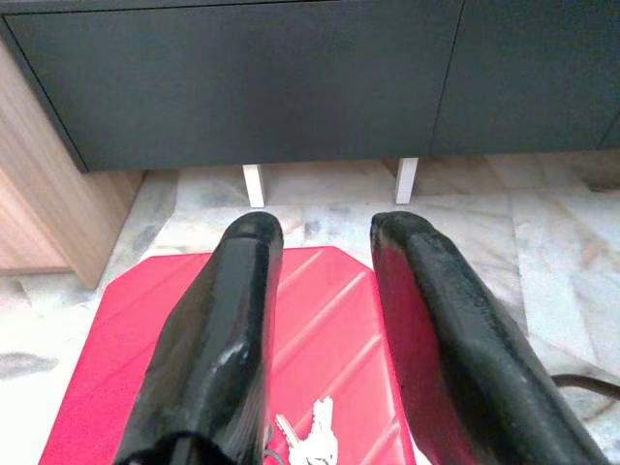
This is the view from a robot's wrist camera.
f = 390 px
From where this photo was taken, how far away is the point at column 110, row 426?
28.4 cm.

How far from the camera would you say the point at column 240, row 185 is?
118.8 cm.

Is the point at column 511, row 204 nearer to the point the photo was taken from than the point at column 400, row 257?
No.

